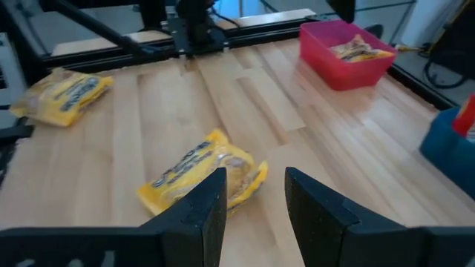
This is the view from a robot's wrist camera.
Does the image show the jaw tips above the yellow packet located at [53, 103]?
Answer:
no
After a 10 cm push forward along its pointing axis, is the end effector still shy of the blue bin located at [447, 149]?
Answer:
yes
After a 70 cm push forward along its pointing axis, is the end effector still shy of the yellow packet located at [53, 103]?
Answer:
no
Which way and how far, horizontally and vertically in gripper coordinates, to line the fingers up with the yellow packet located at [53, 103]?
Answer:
325 mm left; 37 mm down
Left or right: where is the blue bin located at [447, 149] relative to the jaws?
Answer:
right
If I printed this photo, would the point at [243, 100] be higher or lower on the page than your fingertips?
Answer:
higher
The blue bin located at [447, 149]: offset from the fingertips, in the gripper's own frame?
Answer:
282 mm right; 78 mm down; 205 mm forward
